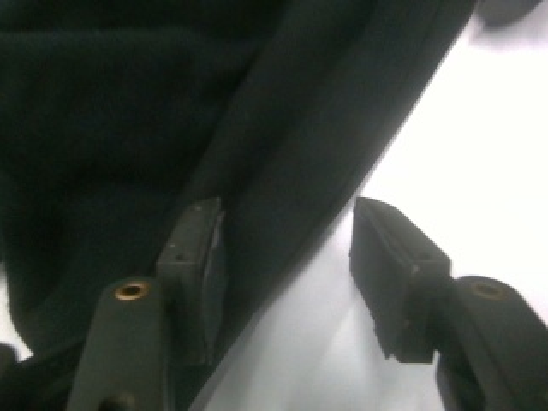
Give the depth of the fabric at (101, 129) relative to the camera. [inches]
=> Roughly 4.1 inches from the viewpoint.
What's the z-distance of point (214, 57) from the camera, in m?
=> The depth is 0.124 meters.
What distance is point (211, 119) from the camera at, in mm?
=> About 122 millimeters from the camera.
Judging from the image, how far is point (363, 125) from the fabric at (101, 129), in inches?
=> That's roughly 3.2 inches.
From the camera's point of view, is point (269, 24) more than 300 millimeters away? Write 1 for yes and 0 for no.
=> 0
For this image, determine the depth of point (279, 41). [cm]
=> About 12.5 centimeters.
